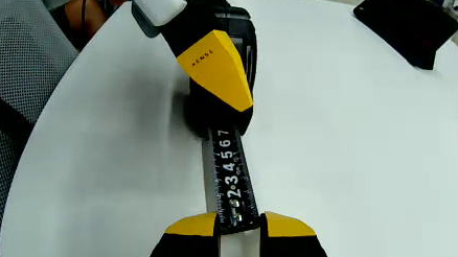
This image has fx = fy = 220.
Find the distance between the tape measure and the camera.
12.1cm
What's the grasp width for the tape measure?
2.2cm
